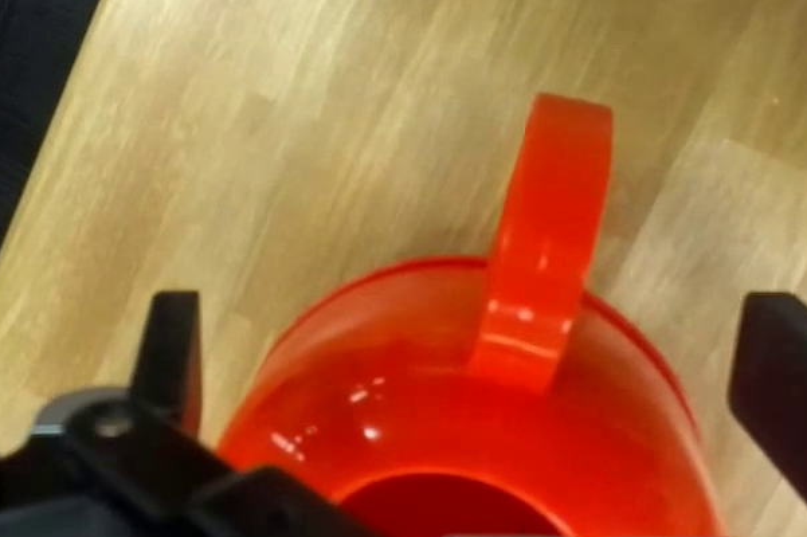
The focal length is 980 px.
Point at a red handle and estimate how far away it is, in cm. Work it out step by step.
Position in the image: (553, 204)
Edges: (497, 232), (592, 254)
Span in the image = √((592 - 497)² + (254 - 232)²) = 98 px
Actual span ≈ 1.4 cm
Depth = focal length × actual span / span in the image = 980 × 1.4 / 98 = 14.0 cm
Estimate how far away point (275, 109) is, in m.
0.246
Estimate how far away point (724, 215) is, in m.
0.224
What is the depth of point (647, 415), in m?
0.173
